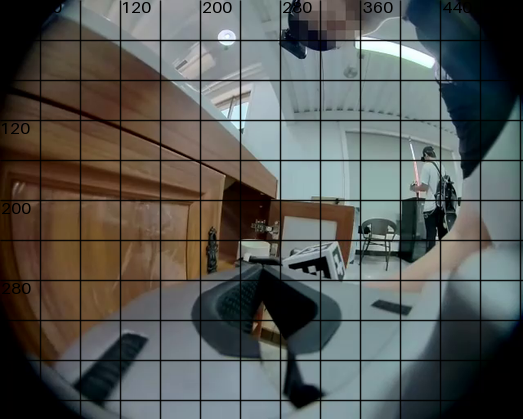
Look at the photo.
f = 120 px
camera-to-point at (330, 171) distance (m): 2.1
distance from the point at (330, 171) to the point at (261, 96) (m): 2.9
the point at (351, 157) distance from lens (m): 2.0
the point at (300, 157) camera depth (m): 2.3
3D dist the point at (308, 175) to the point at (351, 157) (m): 1.0
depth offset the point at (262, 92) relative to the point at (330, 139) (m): 0.7
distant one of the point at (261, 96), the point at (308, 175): point at (261, 96)
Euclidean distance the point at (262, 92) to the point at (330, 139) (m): 2.5
